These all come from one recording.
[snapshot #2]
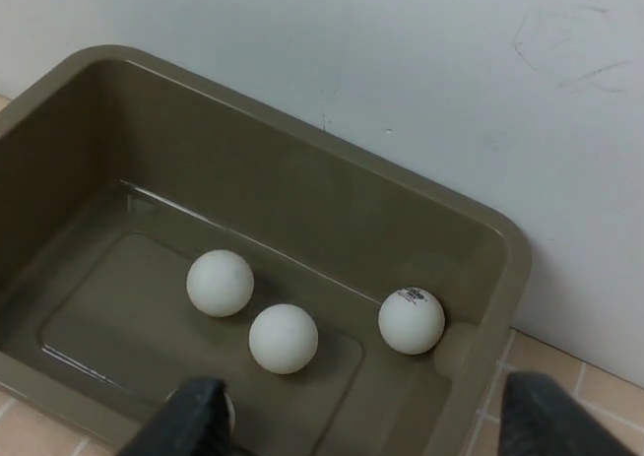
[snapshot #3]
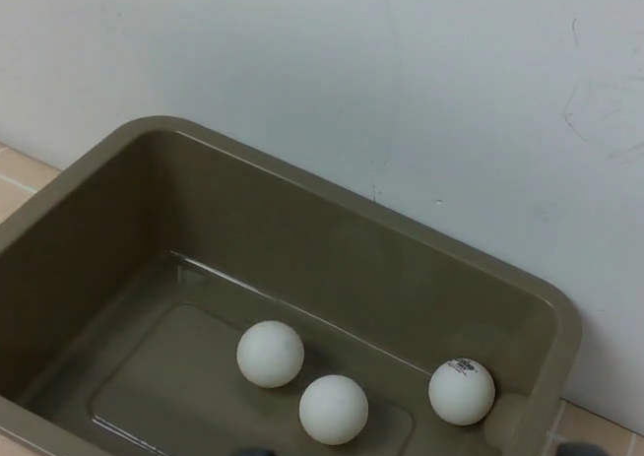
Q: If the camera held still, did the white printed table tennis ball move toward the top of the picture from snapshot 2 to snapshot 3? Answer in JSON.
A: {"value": "no"}
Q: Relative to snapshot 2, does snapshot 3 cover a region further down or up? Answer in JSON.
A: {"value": "up"}
